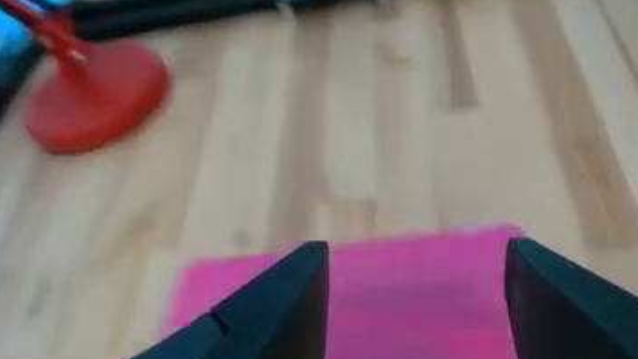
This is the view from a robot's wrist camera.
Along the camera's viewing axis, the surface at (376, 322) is 295 mm out.
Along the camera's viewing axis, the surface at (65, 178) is 547 mm out.
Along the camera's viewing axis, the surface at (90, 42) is 711 mm out.
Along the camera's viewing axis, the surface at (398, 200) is 429 mm out.
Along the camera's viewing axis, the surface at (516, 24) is 541 mm out.
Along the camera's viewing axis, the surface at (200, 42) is 660 mm out.
